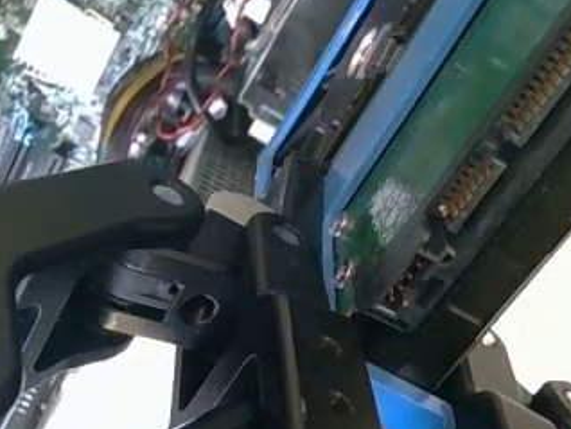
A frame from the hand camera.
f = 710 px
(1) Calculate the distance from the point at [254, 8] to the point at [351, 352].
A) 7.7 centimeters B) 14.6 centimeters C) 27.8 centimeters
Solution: C
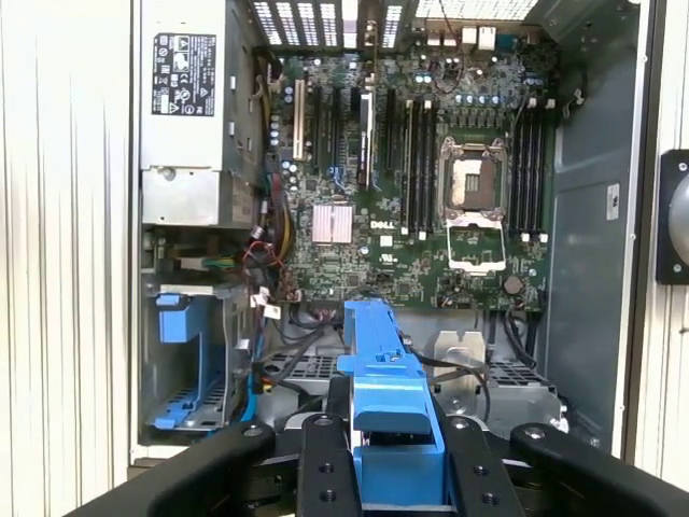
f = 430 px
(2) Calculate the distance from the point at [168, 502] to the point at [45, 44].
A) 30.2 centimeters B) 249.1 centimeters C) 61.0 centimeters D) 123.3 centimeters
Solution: C
